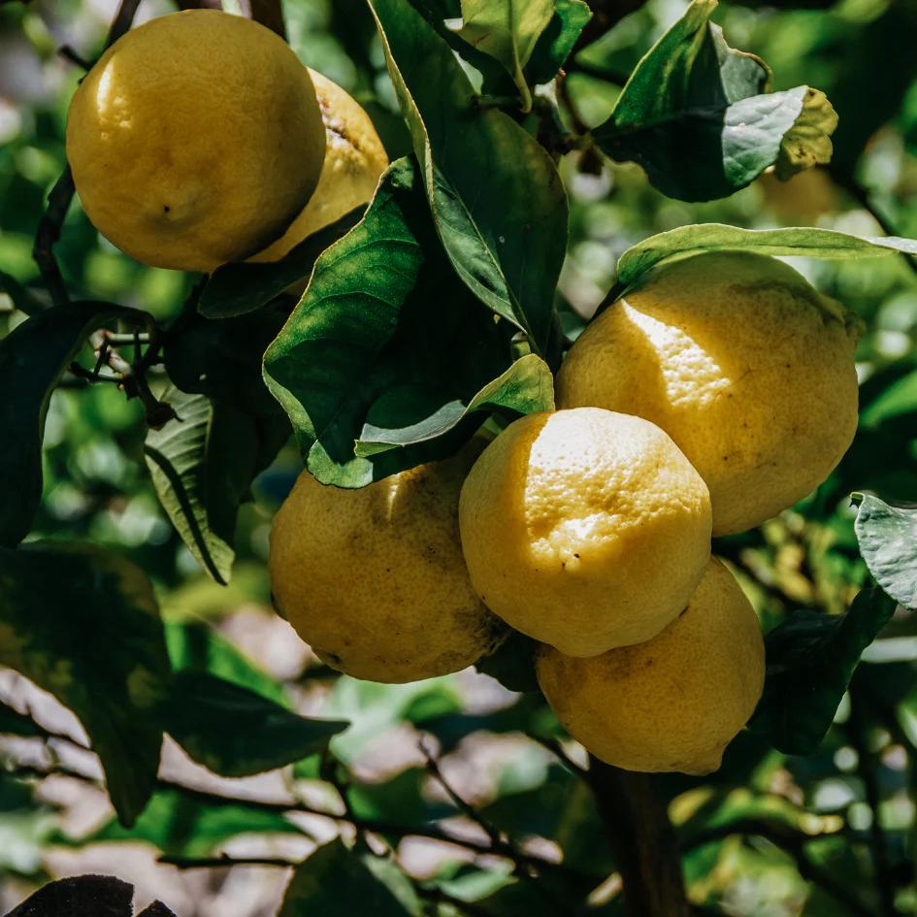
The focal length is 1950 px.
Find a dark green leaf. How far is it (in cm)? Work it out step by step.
Position in the image: (392, 348)
Edge pixels: (380, 476), (409, 162)
Apparent size = sqrt((409 - 380)**2 + (476 - 162)**2) = 315 px
True size ~ 8.6 cm
Distance from the camera = focal length * true size / apparent size = 1950 * 8.6 / 315 = 53.2 cm
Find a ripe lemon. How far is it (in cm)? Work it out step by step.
Position in the image: (729, 377)
Edge pixels: (609, 308), (848, 444)
Apparent size = sqrt((848 - 609)**2 + (444 - 308)**2) = 275 px
True size ~ 7.6 cm
Distance from the camera = focal length * true size / apparent size = 1950 * 7.6 / 275 = 53.9 cm
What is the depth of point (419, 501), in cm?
55.3
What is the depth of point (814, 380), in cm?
53.9
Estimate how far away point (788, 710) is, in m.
0.576
